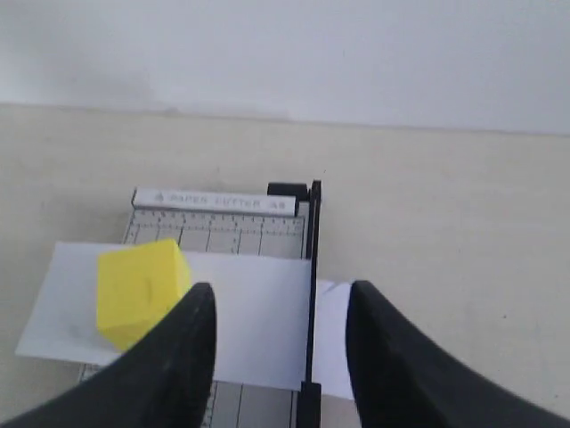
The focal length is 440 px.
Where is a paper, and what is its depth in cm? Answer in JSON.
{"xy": [329, 357], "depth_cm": 35.8}
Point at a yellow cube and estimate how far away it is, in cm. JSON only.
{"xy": [143, 280], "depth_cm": 33.1}
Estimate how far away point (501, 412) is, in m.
0.062
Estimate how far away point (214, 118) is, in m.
0.548
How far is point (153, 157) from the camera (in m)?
0.521
